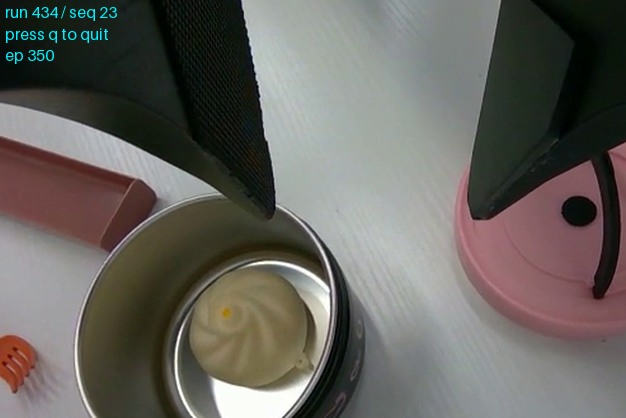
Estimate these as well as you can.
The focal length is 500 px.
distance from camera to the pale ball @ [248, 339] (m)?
0.229 m
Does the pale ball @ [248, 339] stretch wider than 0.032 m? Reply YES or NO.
YES
